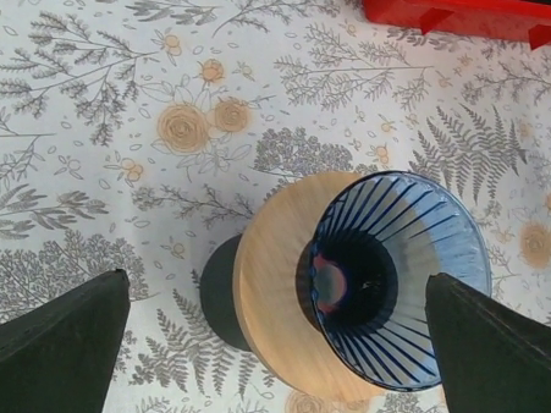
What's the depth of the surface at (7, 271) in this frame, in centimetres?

35 cm

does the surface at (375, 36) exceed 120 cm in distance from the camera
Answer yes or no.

no

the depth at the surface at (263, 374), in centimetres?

40 cm

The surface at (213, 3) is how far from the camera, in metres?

0.44 m

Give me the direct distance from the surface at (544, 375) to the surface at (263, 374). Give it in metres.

0.33 m

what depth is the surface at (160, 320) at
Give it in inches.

15 in

